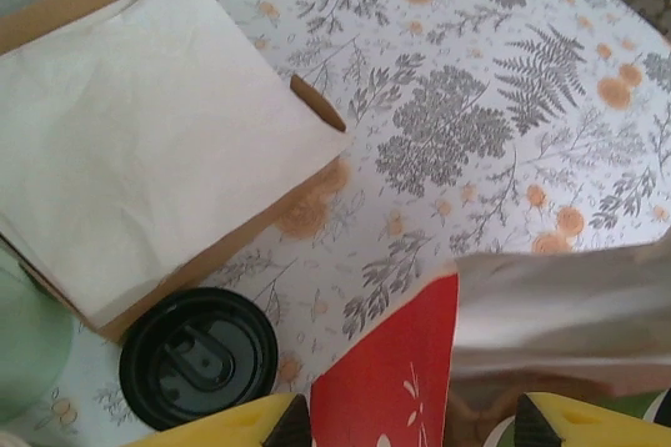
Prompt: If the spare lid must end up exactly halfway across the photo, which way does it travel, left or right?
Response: right

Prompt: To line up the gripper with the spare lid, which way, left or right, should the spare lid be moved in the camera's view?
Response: right

